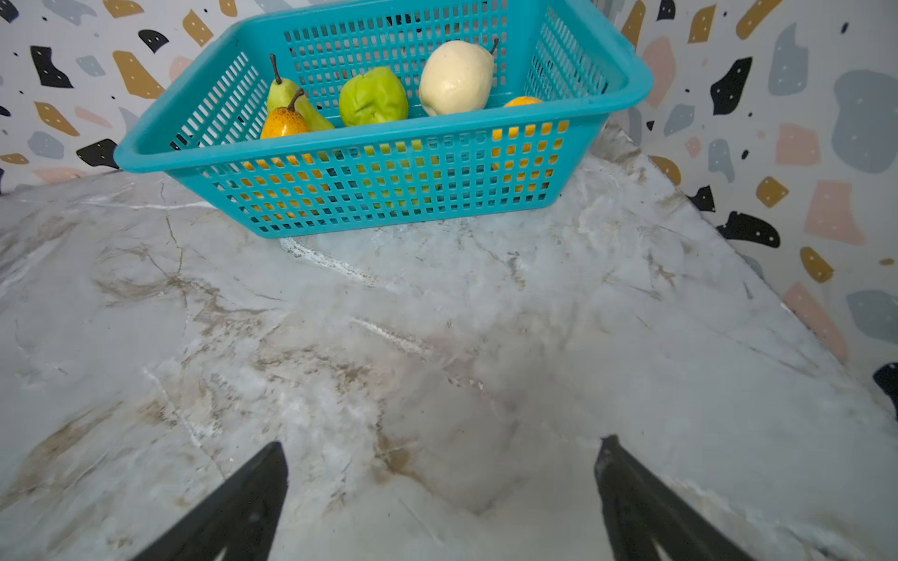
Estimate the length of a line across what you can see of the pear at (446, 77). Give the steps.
True size ≈ 7.2 cm
Edges: (421, 78), (492, 76)
Size in the image = √((492 - 421)² + (78 - 76)²) = 71 px
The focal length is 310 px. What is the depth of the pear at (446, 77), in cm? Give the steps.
Distance from the camera = focal length × true size / size in the image = 310 × 7.2 / 71 = 31.4 cm
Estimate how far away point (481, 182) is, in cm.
24.6
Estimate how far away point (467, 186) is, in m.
0.25
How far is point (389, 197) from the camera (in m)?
0.25
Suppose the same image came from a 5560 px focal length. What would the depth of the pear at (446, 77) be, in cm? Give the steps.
Distance from the camera = focal length × true size / size in the image = 5560 × 7.2 / 71 = 563.8 cm
